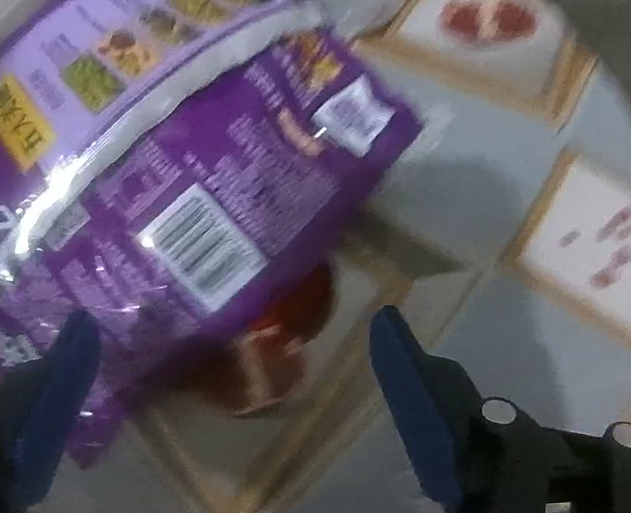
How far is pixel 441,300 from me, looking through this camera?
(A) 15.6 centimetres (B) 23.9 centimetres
(A) 15.6 centimetres
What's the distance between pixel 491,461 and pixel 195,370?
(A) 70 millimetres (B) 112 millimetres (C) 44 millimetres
(B) 112 millimetres
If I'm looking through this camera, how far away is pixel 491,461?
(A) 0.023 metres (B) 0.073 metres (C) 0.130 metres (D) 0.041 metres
(B) 0.073 metres
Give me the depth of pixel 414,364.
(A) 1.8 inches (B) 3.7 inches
(B) 3.7 inches
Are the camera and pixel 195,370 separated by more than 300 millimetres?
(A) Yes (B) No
(B) No
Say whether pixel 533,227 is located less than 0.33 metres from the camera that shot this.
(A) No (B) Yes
(B) Yes
